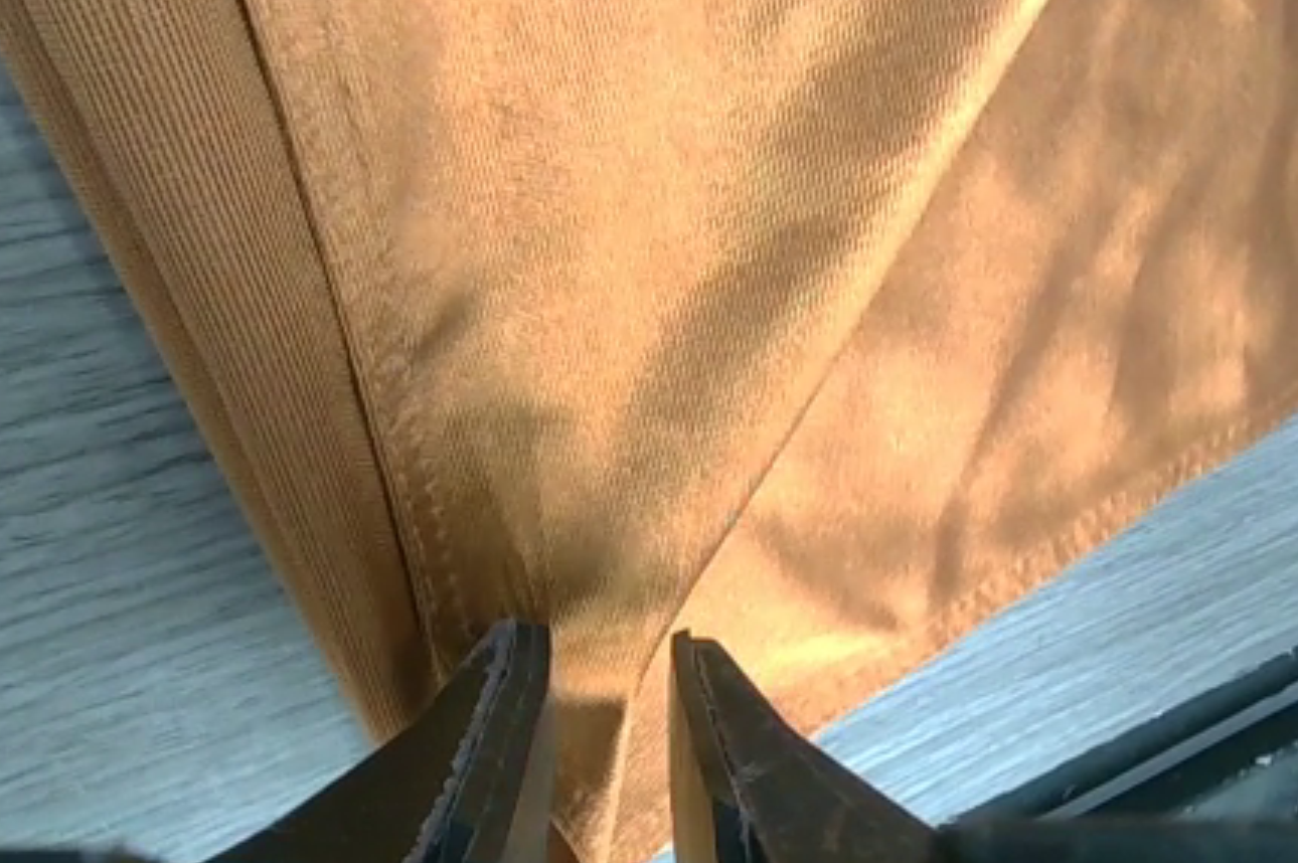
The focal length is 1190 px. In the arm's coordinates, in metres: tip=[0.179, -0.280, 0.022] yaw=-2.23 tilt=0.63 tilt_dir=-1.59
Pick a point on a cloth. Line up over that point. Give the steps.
Cloth: at (732, 209)
Spot straight below the gripper: (582, 633)
Error right in the image ≈ 0.022 m
Error up in the image ≈ 0.051 m
Image right, in the arm's axes = (cos(yaw), sin(yaw)) = (cos(-2.23), sin(-2.23)) = (-0.612, -0.790)
Image up, in the arm's axes = (-sin(yaw), cos(yaw)) = (0.790, -0.612)
Move = error right · image right + error up · image up = 0.022 · (-0.612, -0.790) + 0.051 · (0.790, -0.612) = (0.027, -0.049) m
Target = tip + move = (0.179, -0.280) + (0.027, -0.049) = (0.206, -0.329) m
Length of the move = √(0.027² + (-0.049)²) = 0.056 m
Lined up before moving (within 0.02 m)? 0.056 ≥ 0.02, so no
